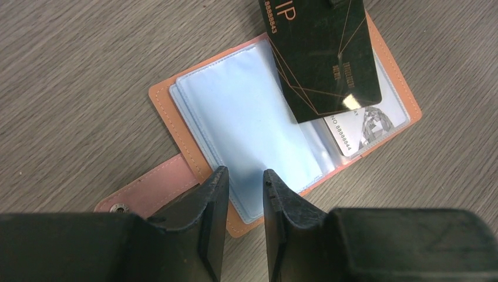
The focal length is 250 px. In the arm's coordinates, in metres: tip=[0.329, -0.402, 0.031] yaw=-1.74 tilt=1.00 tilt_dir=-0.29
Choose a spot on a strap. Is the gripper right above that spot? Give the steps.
Strap: at (144, 196)
Spot straight below the gripper: (243, 173)
Offset right in the image ≈ -0.058 m
Offset up in the image ≈ -0.014 m
Image right, in the arm's axes = (cos(yaw), sin(yaw)) = (cos(-1.74), sin(-1.74)) = (-0.168, -0.986)
Image up, in the arm's axes = (-sin(yaw), cos(yaw)) = (0.986, -0.168)
Move = offset right * image right + offset up * image up = -0.058 * (-0.168, -0.986) + (-0.014) * (0.986, -0.168) = (-0.004, 0.060) m
Goal = tip + move = (0.329, -0.402) + (-0.004, 0.060) = (0.325, -0.342) m
Length of the move = sqrt((-0.004)^2 + 0.060^2) = 0.060 m
Lined up (within 0.02 m)? 0.060 >= 0.02, so no
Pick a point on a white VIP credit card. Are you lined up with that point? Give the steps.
White VIP credit card: at (362, 126)
Spot straight below the gripper: (243, 173)
Offset right in the image ≈ 0.076 m
Offset up in the image ≈ 0.030 m
Image right, in the arm's axes = (cos(yaw), sin(yaw)) = (cos(-1.74), sin(-1.74)) = (-0.168, -0.986)
Image up, in the arm's axes = (-sin(yaw), cos(yaw)) = (0.986, -0.168)
Move = offset right * image right + offset up * image up = 0.076 * (-0.168, -0.986) + 0.030 * (0.986, -0.168) = (0.017, -0.080) m
Goal = tip + move = (0.329, -0.402) + (0.017, -0.080) = (0.346, -0.482) m
Length of the move = sqrt(0.017^2 + (-0.080)^2) = 0.082 m
Lined up (within 0.02 m)? 0.082 >= 0.02, so no
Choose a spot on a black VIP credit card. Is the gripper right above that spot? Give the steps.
Black VIP credit card: at (317, 29)
Spot straight below the gripper: (243, 173)
Offset right in the image ≈ 0.036 m
Offset up in the image ≈ 0.080 m
Image right, in the arm's axes = (cos(yaw), sin(yaw)) = (cos(-1.74), sin(-1.74)) = (-0.168, -0.986)
Image up, in the arm's axes = (-sin(yaw), cos(yaw)) = (0.986, -0.168)
Move = offset right * image right + offset up * image up = 0.036 * (-0.168, -0.986) + 0.080 * (0.986, -0.168) = (0.073, -0.049) m
Goal = tip + move = (0.329, -0.402) + (0.073, -0.049) = (0.402, -0.451) m
Length of the move = sqrt(0.073^2 + (-0.049)^2) = 0.088 m
Lined up (within 0.02 m)? 0.088 >= 0.02, so no
